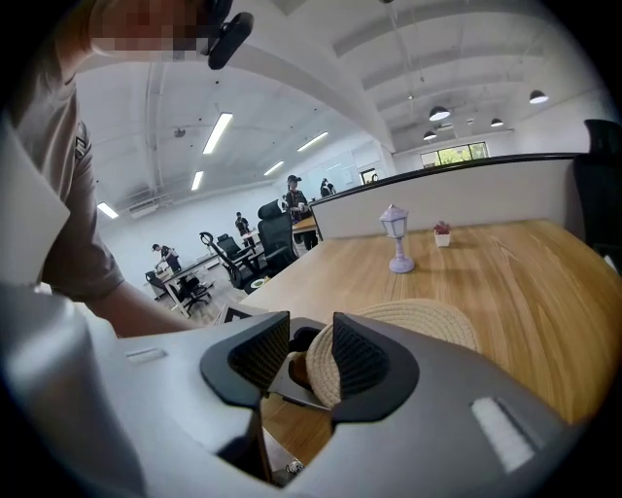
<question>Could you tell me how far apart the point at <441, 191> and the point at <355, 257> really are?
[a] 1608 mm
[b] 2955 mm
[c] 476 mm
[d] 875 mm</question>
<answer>[c]</answer>
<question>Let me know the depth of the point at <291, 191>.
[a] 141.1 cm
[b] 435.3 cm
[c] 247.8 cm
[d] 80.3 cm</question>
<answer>[c]</answer>
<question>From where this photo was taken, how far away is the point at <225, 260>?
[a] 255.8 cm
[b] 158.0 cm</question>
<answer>[b]</answer>
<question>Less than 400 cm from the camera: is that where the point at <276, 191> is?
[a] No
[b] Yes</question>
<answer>[a]</answer>
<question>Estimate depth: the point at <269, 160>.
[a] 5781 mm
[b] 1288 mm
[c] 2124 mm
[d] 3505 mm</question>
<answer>[a]</answer>
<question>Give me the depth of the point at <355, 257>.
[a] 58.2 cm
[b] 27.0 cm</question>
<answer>[a]</answer>
